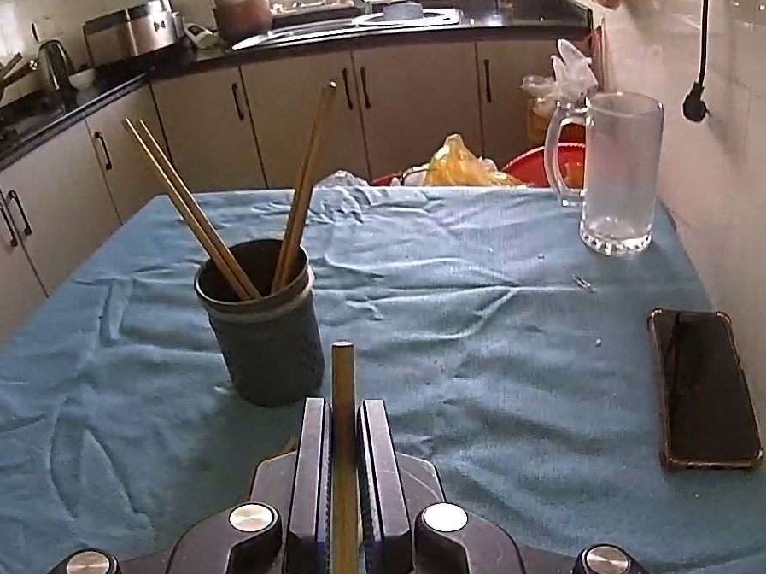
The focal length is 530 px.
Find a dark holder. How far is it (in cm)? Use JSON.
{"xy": [270, 336], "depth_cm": 35.0}
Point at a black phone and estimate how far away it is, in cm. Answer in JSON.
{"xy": [702, 387], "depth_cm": 31.1}
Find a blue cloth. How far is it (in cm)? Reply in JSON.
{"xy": [104, 429], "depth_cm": 38.3}
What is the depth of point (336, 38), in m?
1.443
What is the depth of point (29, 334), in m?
0.510
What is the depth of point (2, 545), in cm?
28.8
